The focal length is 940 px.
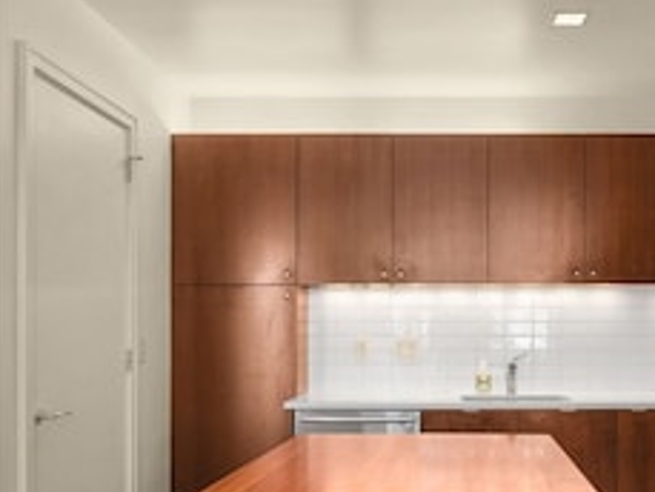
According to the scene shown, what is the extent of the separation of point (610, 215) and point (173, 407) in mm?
2443

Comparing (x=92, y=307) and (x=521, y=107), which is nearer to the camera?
(x=92, y=307)

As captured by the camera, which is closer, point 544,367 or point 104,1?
point 104,1

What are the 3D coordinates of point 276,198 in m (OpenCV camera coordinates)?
(-0.24, -0.23, 4.95)

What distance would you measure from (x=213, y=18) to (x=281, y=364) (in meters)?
1.74

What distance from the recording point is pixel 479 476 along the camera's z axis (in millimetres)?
2130

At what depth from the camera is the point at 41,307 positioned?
3508mm

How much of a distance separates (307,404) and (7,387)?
5.56 feet

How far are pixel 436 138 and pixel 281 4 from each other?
1306 mm

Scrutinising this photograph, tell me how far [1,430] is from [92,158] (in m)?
1.29

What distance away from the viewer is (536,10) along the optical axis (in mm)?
3730

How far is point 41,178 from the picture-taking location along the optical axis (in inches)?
139

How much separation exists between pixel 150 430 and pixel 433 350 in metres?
1.53

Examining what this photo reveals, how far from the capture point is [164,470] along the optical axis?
4.78 meters

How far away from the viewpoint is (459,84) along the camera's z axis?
16.0 feet

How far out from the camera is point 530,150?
477 cm

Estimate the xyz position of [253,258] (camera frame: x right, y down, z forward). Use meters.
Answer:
(-0.36, 0.08, 4.94)

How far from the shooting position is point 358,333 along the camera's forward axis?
16.9 ft

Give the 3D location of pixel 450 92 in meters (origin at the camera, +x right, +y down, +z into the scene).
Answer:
(0.67, -0.80, 5.03)

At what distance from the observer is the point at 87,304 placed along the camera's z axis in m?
3.94

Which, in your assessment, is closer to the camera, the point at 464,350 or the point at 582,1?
the point at 582,1
